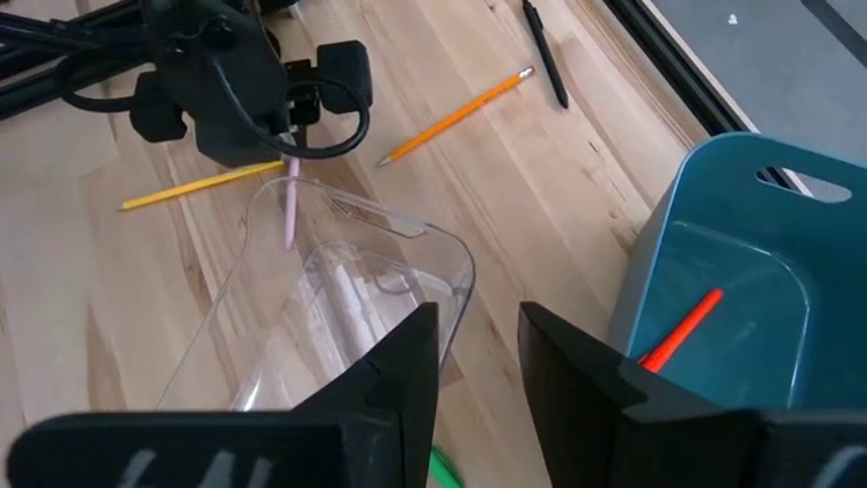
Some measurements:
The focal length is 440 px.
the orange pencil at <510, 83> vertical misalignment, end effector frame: 5.3 centimetres up
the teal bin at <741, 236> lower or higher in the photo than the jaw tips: higher
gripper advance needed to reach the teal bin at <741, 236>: 27.2 centimetres
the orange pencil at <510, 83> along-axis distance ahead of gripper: 39.1 centimetres
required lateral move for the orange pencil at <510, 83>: right
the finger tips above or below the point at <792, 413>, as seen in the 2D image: above
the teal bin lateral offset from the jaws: 25.6 centimetres right
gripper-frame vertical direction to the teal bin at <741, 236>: down
